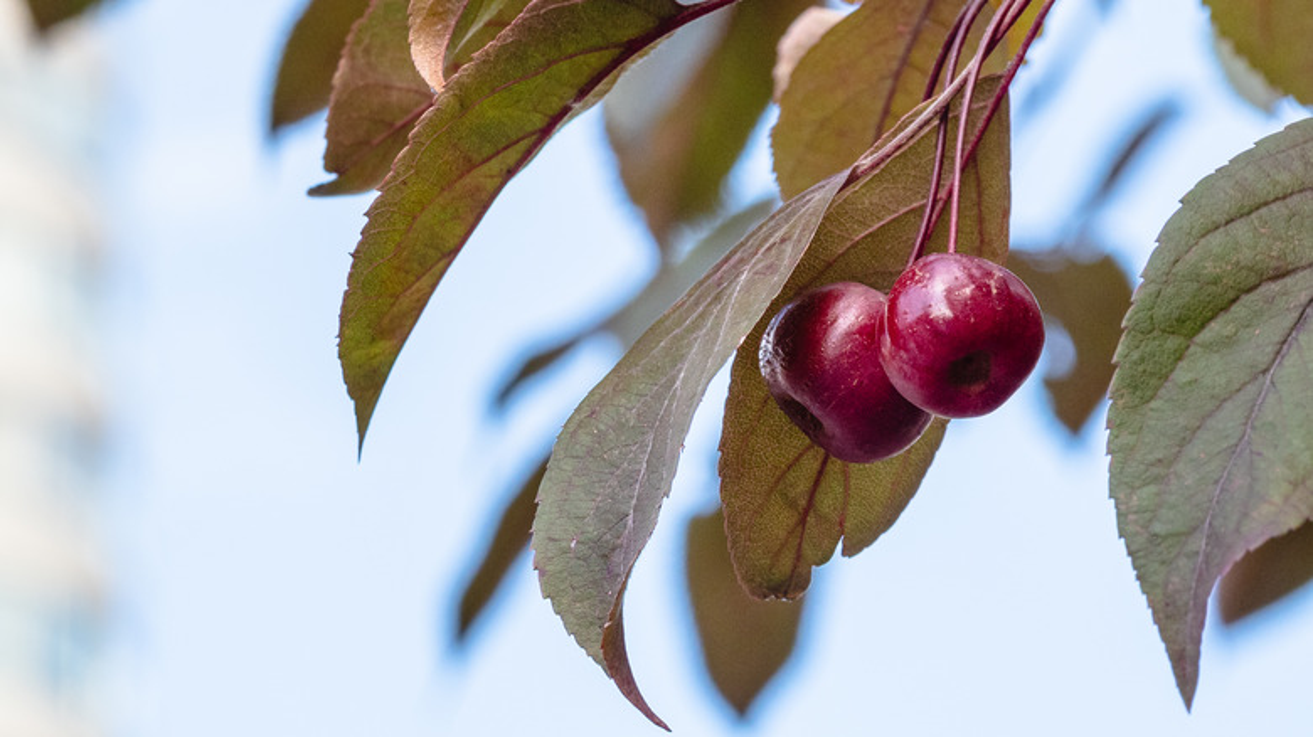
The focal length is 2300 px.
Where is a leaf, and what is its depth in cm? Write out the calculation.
Position in the image: (650, 433)
Opposite edges: (559, 615), (837, 175)
Size in the image = sqrt((837 - 559)**2 + (615 - 175)**2) = 520 px
Real size ~ 5.7 cm
Depth = focal length * real size / size in the image = 2300 * 5.7 / 520 = 25.2 cm
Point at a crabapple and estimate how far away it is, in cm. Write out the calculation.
Position in the image: (839, 374)
Opposite edges: (798, 296), (881, 458)
Size in the image = sqrt((881 - 798)**2 + (458 - 296)**2) = 182 px
Real size ~ 2.1 cm
Depth = focal length * real size / size in the image = 2300 * 2.1 / 182 = 26.5 cm
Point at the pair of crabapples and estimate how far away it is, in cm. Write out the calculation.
Position in the image: (901, 352)
Opposite edges: (770, 389), (1039, 312)
Size in the image = sqrt((1039 - 770)**2 + (389 - 312)**2) = 280 px
Real size ~ 3.2 cm
Depth = focal length * real size / size in the image = 2300 * 3.2 / 280 = 26.3 cm
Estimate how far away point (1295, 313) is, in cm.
24.1
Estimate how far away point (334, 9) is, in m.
0.38
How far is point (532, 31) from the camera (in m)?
0.28
